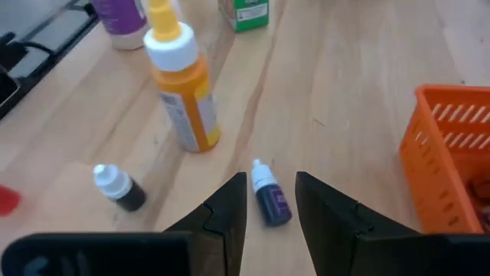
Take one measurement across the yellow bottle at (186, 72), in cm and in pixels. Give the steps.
Physical size ~ 3.2 cm
Endpoints: (155, 81), (207, 67)
Apparent size = sqrt((207 - 155)**2 + (81 - 67)**2) = 54 px
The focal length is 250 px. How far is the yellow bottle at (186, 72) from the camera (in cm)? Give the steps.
Distance = focal length * physical size / apparent size = 250 * 3.2 / 54 = 14.8 cm
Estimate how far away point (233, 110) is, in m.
0.226
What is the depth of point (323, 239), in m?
0.076
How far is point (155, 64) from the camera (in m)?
0.136
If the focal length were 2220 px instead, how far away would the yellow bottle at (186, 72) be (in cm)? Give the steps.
Distance = focal length * physical size / apparent size = 2220 * 3.2 / 54 = 131.6 cm
